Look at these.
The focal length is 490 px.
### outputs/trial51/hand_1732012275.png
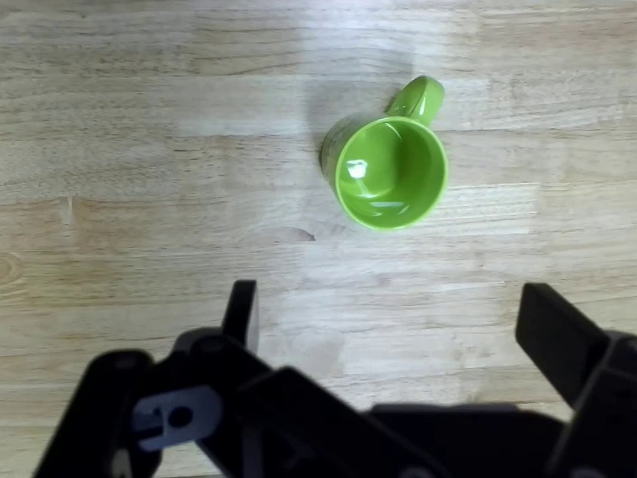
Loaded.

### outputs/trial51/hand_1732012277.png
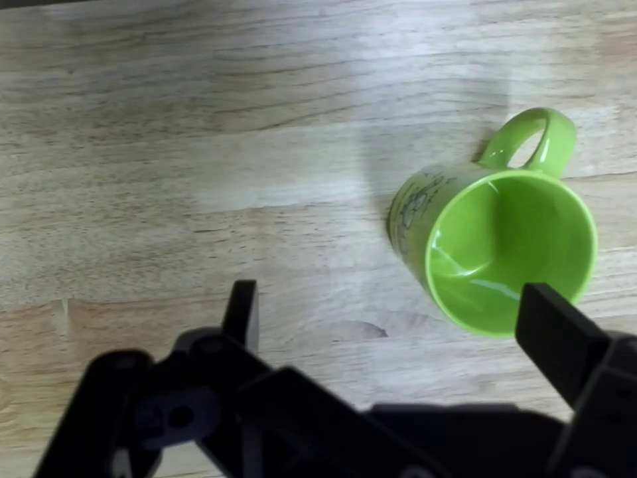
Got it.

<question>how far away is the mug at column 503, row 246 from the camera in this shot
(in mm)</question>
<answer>327</answer>
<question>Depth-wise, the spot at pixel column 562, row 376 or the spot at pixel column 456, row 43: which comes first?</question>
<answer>spot at pixel column 562, row 376</answer>
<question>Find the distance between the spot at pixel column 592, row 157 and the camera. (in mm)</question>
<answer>330</answer>
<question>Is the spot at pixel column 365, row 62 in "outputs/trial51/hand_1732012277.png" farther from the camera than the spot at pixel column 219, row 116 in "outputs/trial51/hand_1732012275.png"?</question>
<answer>No.</answer>
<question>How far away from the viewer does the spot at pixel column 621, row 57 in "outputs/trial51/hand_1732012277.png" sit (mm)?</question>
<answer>317</answer>
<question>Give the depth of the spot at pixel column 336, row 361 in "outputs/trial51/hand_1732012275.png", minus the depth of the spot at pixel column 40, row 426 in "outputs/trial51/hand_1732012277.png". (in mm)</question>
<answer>161</answer>
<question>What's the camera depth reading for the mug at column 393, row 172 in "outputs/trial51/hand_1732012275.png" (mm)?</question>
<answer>452</answer>
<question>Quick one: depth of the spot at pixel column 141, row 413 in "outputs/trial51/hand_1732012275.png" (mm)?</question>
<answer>100</answer>
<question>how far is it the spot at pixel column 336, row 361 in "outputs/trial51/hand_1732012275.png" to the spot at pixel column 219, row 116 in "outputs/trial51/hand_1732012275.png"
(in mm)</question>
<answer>276</answer>
